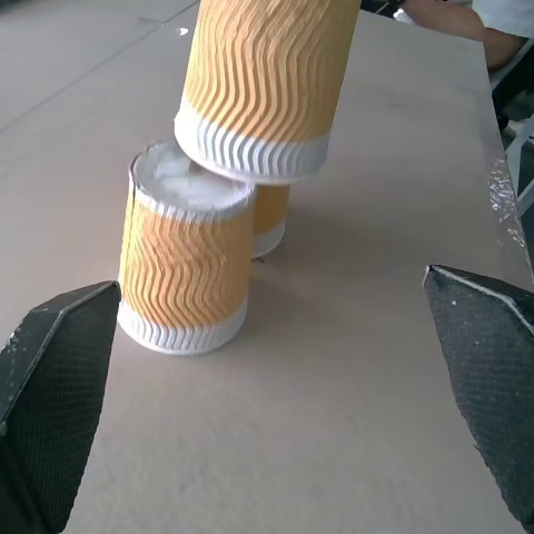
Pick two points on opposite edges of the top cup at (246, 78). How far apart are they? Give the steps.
True size ≈ 5.7 cm
Edge pixels: (188, 66), (337, 98)
Size in pixels = √((337 − 188)² + (98 − 66)²) = 152 px
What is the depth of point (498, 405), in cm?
7.4
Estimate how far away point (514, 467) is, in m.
0.071
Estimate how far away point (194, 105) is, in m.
0.165
